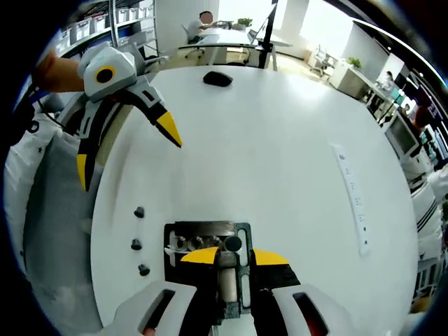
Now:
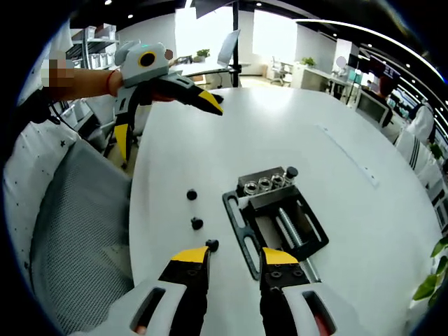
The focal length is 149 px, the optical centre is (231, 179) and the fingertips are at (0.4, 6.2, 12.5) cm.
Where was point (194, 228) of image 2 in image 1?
[134, 248]
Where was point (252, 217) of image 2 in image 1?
[178, 265]
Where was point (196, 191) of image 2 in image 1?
[144, 211]
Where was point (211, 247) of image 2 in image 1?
[141, 272]
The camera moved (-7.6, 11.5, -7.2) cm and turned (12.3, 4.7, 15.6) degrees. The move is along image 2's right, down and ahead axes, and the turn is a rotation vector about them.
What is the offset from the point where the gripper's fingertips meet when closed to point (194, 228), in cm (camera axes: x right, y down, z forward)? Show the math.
Same point in image 1: (134, 248)
Lens distortion: too large to triangulate
Estimated depth ≈ 21.1 cm
Right of the camera ≈ -5.4 cm
Down from the camera ≈ 7.4 cm
Offset = (right, down, depth) − fingertips = (-5.4, 7.4, 21.1) − (0.4, 6.2, 12.5) = (-5.8, 1.2, 8.6) cm
Between the fingers? no
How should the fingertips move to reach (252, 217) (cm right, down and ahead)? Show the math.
Same point in image 1: (178, 265)
Lens distortion: too large to triangulate
Estimated depth ≈ 20.7 cm
Right of the camera = (x − centre x) × depth / focal length = (252 − 231) × 20.7 / 149 = 2.9 cm
Down from the camera = (y − centre y) × depth / focal length = (217 − 179) × 20.7 / 149 = 5.3 cm
Offset = (right, down, depth) − fingertips = (2.9, 5.3, 20.7) − (0.4, 6.2, 12.5) = (2.5, -0.9, 8.2) cm
Between the fingers? no
